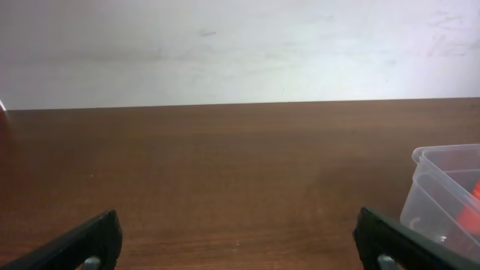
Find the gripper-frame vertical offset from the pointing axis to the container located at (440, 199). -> 0.088 m down
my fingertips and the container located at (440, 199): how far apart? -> 0.244 m
